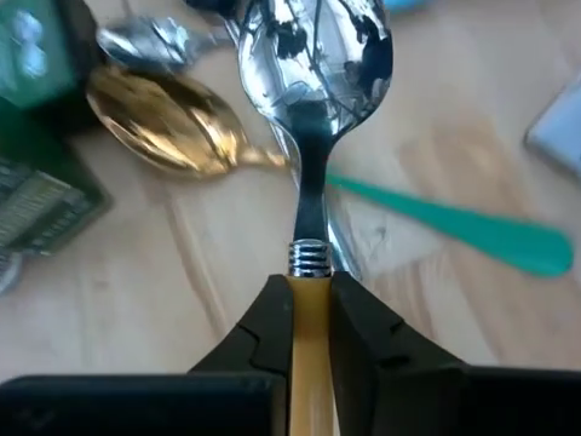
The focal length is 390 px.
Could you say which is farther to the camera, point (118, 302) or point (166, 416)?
point (118, 302)

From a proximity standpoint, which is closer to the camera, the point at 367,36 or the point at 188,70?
the point at 367,36

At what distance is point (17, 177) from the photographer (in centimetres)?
12.0

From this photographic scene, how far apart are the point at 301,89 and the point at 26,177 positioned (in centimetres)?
9.5

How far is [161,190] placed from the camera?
0.573 feet

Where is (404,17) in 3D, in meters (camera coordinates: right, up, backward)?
(0.053, 0.093, -0.185)

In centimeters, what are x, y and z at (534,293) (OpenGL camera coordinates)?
(9.7, -3.0, -16.1)

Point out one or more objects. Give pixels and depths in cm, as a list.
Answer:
- spoon (315, 73): 9.8 cm

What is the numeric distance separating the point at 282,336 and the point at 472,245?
12.1cm

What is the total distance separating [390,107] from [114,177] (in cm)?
12.9

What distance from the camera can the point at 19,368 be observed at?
0.16 m

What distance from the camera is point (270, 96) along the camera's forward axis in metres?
0.10

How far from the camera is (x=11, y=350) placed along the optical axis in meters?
0.16

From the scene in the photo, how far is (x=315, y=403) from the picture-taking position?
8.4 cm

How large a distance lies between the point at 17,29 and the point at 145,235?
0.332ft

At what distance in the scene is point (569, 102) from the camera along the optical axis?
0.463 feet

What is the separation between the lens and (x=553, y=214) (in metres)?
0.17

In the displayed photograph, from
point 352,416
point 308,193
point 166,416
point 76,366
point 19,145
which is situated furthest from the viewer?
point 76,366
